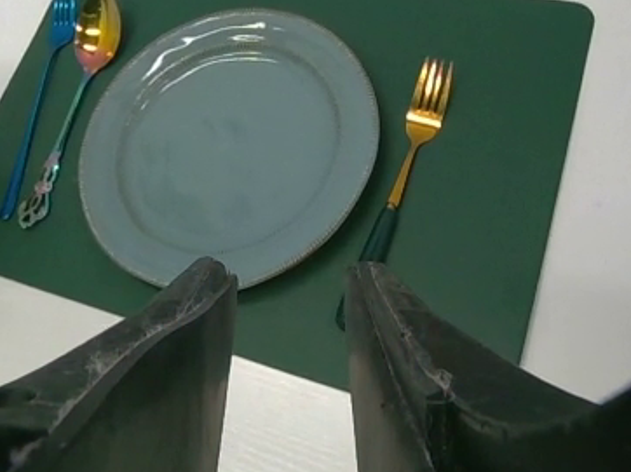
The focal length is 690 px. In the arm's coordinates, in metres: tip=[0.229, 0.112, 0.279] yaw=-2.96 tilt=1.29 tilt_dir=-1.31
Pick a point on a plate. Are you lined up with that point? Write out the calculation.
Plate: at (230, 140)
Going straight down, the gripper lands at: (414, 400)
Offset right in the image: about -0.121 m
Offset up in the image: about 0.183 m
Image right, in the arm's axes = (cos(yaw), sin(yaw)) = (cos(-2.96), sin(-2.96)) = (-0.984, -0.181)
Image up, in the arm's axes = (-sin(yaw), cos(yaw)) = (0.181, -0.984)
Move = offset right * image right + offset up * image up = -0.121 * (-0.984, -0.181) + 0.183 * (0.181, -0.984) = (0.152, -0.158) m
Target = tip + move = (0.229, 0.112) + (0.152, -0.158) = (0.381, -0.046) m
Distance to move = sqrt(0.152^2 + (-0.158)^2) = 0.219 m
Lined up (within 0.02 m)? 0.219 >= 0.02, so no
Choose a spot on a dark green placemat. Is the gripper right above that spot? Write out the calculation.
Dark green placemat: at (480, 204)
Going straight down, the gripper lands at: (414, 400)
Offset right in the image: about 0.048 m
Offset up in the image: about 0.119 m
Image right, in the arm's axes = (cos(yaw), sin(yaw)) = (cos(-2.96), sin(-2.96)) = (-0.984, -0.181)
Image up, in the arm's axes = (-sin(yaw), cos(yaw)) = (0.181, -0.984)
Move = offset right * image right + offset up * image up = 0.048 * (-0.984, -0.181) + 0.119 * (0.181, -0.984) = (-0.026, -0.126) m
Target = tip + move = (0.229, 0.112) + (-0.026, -0.126) = (0.203, -0.014) m
Distance to move = sqrt((-0.026)^2 + (-0.126)^2) = 0.129 m
Lined up (within 0.02 m)? 0.129 >= 0.02, so no
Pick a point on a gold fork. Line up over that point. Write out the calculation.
Gold fork: at (426, 114)
Going straight down, the gripper lands at: (414, 400)
Offset right in the image: about 0.019 m
Offset up in the image: about 0.186 m
Image right, in the arm's axes = (cos(yaw), sin(yaw)) = (cos(-2.96), sin(-2.96)) = (-0.984, -0.181)
Image up, in the arm's axes = (-sin(yaw), cos(yaw)) = (0.181, -0.984)
Move = offset right * image right + offset up * image up = 0.019 * (-0.984, -0.181) + 0.186 * (0.181, -0.984) = (0.015, -0.186) m
Target = tip + move = (0.229, 0.112) + (0.015, -0.186) = (0.244, -0.074) m
Distance to move = sqrt(0.015^2 + (-0.186)^2) = 0.187 m
Lined up before moving (within 0.02 m)? 0.187 >= 0.02, so no
